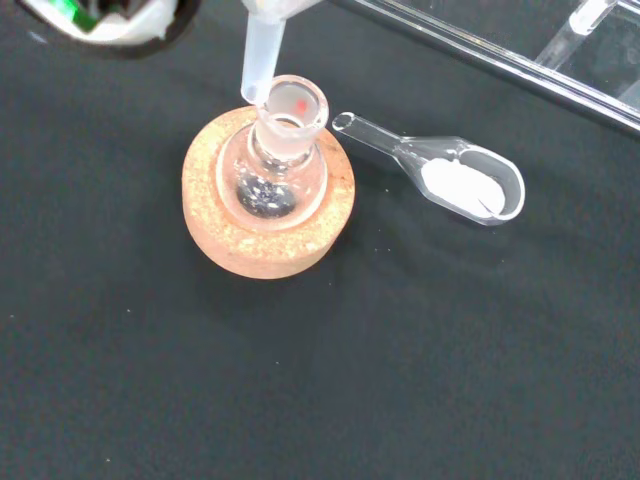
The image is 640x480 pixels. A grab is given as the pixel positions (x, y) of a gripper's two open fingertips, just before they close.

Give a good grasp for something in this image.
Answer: [[432, 126], [515, 240]]

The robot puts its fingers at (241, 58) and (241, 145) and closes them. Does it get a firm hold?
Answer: No

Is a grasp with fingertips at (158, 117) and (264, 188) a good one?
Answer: No

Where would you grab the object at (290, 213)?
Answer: [[223, 41], [329, 106]]

